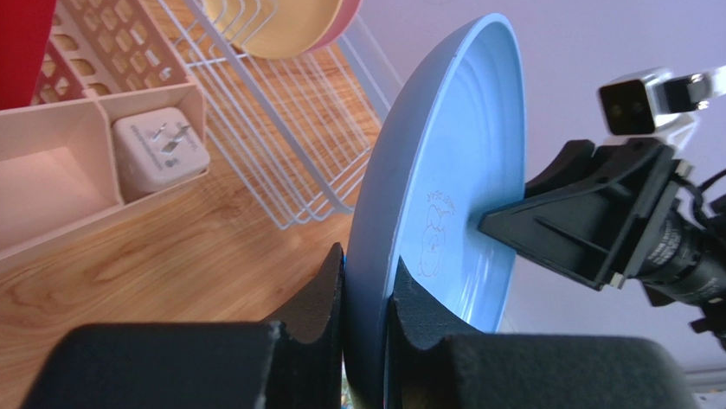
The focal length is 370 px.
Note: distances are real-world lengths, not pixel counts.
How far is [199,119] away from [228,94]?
5.56 inches

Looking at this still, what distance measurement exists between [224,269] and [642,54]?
653 millimetres

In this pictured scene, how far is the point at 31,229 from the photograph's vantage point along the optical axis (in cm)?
24.3

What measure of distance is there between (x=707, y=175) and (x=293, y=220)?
65.0 centimetres

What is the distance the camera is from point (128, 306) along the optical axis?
28.7cm

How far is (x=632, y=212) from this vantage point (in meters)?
0.223

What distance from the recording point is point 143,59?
12.37 inches

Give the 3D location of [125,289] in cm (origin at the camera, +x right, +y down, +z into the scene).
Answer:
(-18.5, 6.6, 29.0)

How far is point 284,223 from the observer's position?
44.0cm

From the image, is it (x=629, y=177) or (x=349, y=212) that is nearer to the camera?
(x=629, y=177)

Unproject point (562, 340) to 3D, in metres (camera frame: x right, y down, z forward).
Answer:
(0.018, 0.012, 0.033)

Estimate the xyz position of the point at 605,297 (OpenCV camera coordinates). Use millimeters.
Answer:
(459, 177, 693)

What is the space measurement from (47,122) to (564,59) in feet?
2.172

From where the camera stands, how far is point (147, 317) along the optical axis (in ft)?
0.964

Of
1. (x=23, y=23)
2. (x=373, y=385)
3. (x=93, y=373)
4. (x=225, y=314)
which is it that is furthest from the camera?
(x=225, y=314)

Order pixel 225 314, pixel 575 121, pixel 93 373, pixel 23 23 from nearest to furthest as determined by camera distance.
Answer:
1. pixel 93 373
2. pixel 23 23
3. pixel 225 314
4. pixel 575 121

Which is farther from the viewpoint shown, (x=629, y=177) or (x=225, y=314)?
(x=225, y=314)

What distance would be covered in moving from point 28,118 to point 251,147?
238 millimetres

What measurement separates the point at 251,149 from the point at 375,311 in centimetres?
38.3

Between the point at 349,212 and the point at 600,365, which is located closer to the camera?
the point at 600,365

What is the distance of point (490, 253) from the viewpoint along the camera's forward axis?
0.254m

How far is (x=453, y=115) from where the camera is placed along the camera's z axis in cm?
19.0

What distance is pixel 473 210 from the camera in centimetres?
23.2
